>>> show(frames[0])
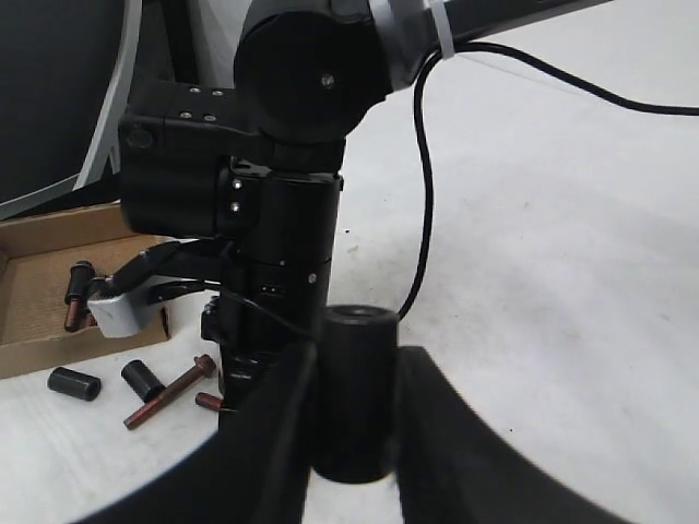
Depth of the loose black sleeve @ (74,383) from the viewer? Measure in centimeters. Somewhere near 40.2 cm.
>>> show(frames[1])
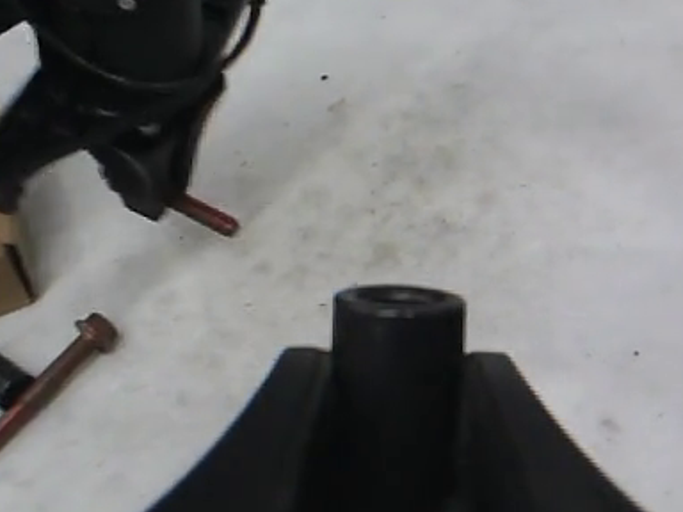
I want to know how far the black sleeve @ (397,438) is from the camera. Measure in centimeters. 11.0 cm from the camera.
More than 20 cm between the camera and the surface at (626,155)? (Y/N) Y
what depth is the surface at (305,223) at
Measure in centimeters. Somewhere near 44.8 cm.
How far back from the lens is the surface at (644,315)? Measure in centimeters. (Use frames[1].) Close to 38.5 cm.
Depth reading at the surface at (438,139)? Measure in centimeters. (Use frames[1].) Close to 47.7 cm.
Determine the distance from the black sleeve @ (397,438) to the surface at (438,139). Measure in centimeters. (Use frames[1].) Just about 38.0 cm.
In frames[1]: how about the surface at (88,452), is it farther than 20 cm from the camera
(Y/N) Y
